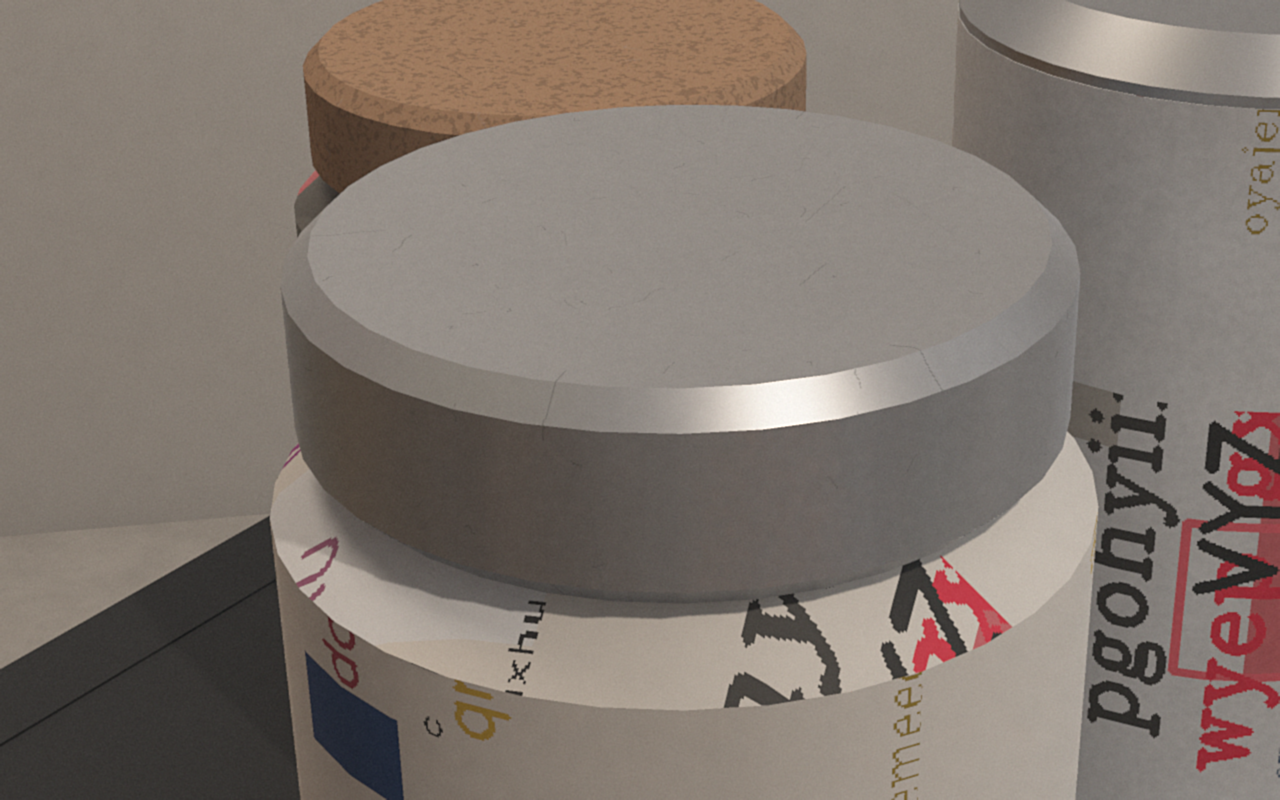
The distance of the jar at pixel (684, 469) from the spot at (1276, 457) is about 8 centimeters.
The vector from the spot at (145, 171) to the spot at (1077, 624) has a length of 244 centimeters.
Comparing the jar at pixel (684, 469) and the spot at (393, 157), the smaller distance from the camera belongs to the jar at pixel (684, 469).
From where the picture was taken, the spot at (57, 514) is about 268 centimeters away.
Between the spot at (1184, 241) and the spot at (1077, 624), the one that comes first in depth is the spot at (1077, 624).
